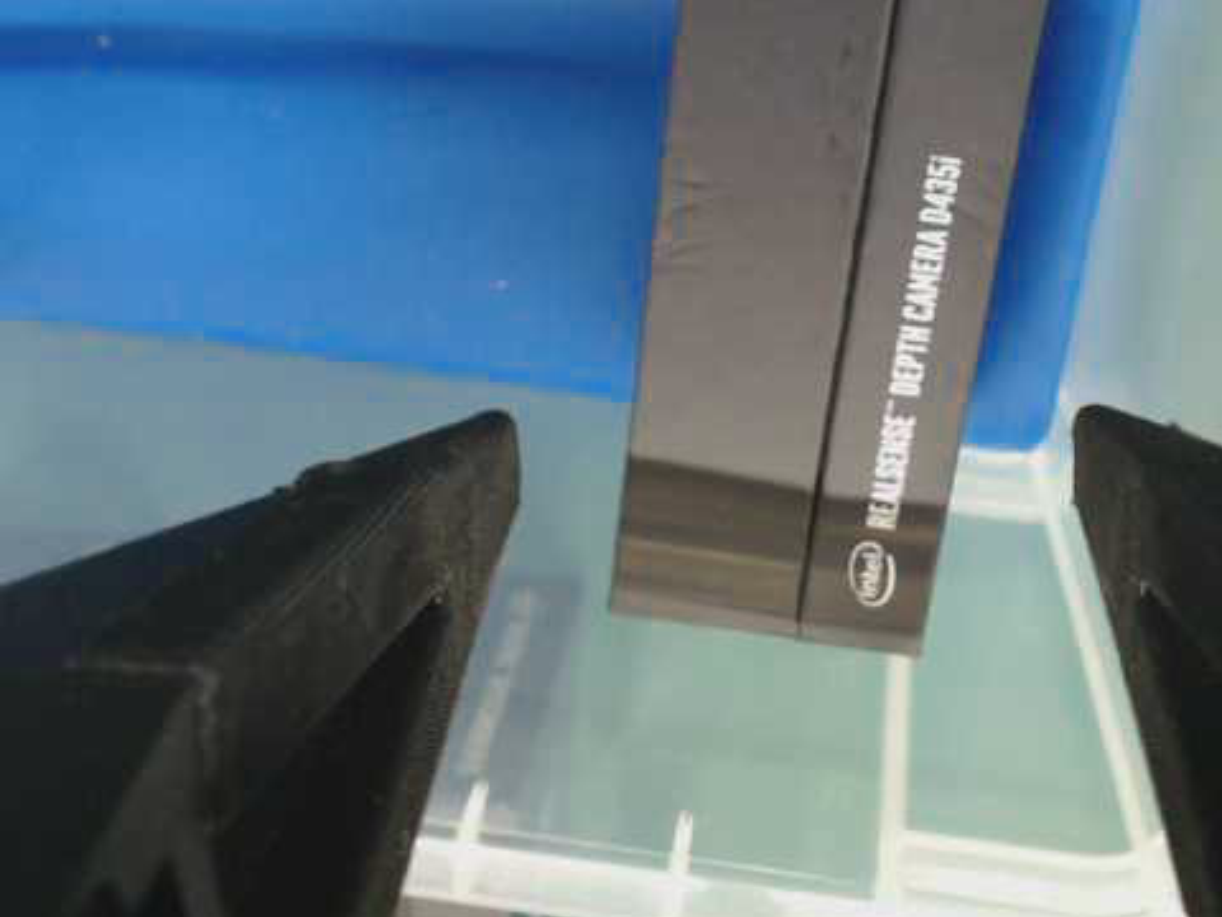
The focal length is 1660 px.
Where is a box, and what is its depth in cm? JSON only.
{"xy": [854, 184], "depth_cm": 24.5}
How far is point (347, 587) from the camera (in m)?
0.113
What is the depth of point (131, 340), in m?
0.370
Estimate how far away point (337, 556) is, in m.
0.113
